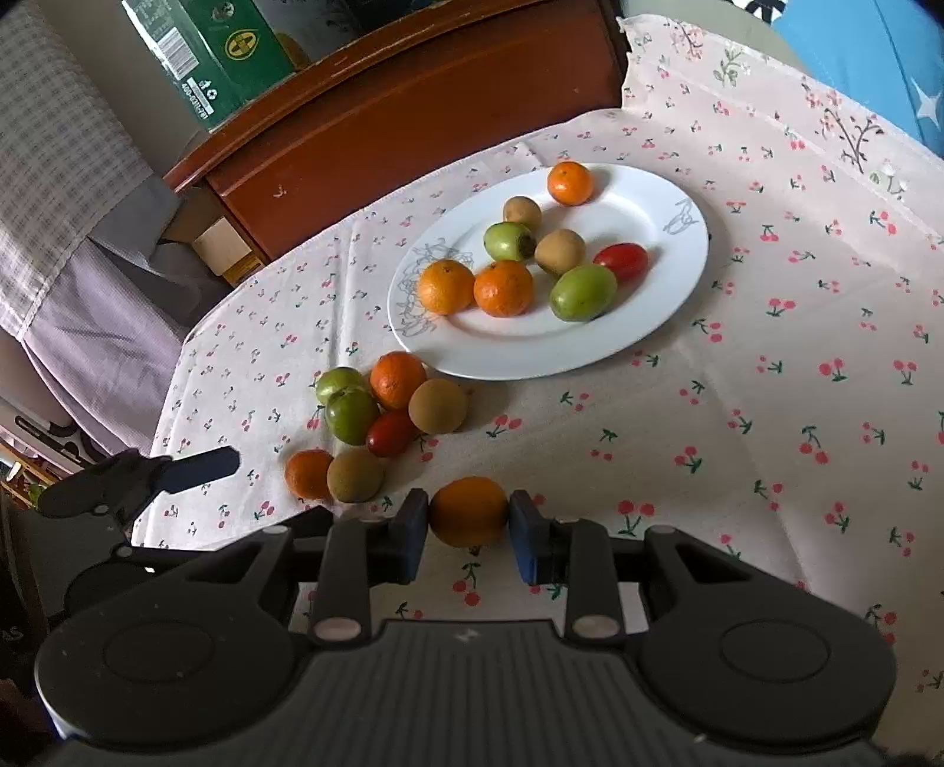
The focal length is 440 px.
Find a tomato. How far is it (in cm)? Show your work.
Location: (389, 433)
Opposite edges: (371, 452), (410, 419)
Size in the image = sqrt((410 - 371)^2 + (452 - 419)^2) = 51 px
True size: about 2.6 cm
Depth = focal length * true size / size in the image = 440 * 2.6 / 51 = 22.4 cm
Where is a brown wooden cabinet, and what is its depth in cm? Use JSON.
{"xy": [412, 112], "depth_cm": 35.5}
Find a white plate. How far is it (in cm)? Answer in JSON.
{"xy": [644, 307], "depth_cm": 20.1}
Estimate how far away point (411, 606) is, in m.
0.172
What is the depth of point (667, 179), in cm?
27.4
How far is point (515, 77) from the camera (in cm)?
33.8
